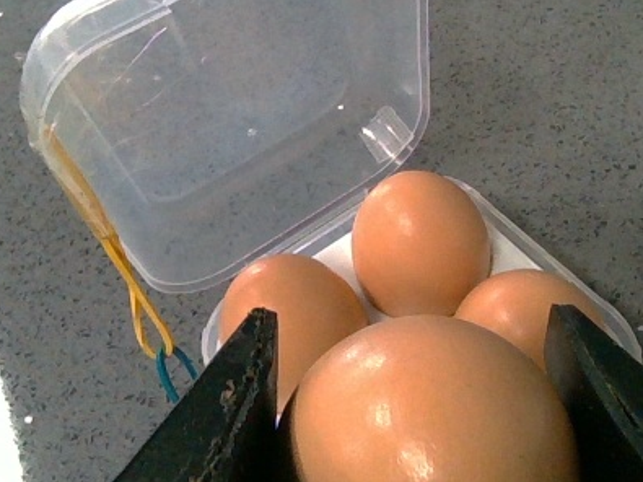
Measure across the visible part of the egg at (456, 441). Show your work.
Real size ≈ 3.7 cm
Edge pixels: (279, 441), (573, 441)
Size in pixels = 573 - 279 = 294 px
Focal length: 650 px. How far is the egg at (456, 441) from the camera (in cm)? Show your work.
Distance from the camera = focal length × real size / size in pixels = 650 × 3.7 / 294 = 8.2 cm
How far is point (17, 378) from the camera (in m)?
0.23
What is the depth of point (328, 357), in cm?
9.1
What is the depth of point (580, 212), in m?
0.24
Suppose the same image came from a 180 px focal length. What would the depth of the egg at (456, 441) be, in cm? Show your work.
Distance from the camera = focal length × real size / size in pixels = 180 × 3.7 / 294 = 2.3 cm
